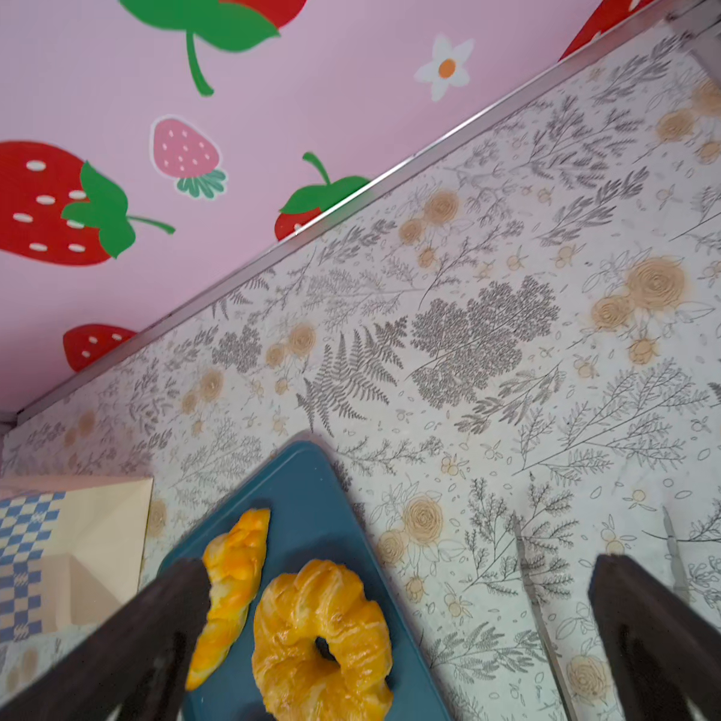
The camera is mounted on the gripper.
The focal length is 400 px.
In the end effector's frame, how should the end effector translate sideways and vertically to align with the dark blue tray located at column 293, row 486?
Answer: Move 11.5 centimetres left and 22.9 centimetres down.
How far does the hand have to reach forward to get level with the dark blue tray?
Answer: Around 27.5 centimetres forward.
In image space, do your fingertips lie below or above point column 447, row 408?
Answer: The fingertips appear below point column 447, row 408 in the picture.
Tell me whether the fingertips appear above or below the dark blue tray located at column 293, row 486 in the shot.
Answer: The fingertips appear below the dark blue tray located at column 293, row 486 in the shot.
